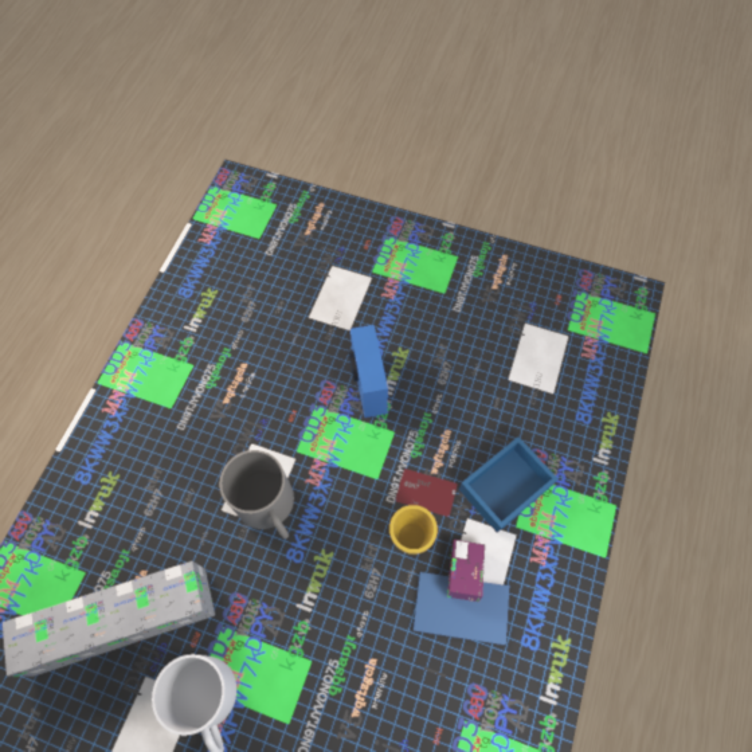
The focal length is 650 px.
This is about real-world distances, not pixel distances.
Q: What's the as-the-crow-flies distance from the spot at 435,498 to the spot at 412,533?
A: Roughly 7cm
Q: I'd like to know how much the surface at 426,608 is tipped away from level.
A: Roughly 0 degrees
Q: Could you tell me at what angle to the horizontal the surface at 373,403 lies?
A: Roughly 90 degrees
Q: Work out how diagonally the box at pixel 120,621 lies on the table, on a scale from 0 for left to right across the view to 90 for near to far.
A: Roughly 18 degrees
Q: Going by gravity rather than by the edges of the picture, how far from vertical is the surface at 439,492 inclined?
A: Roughly 90 degrees
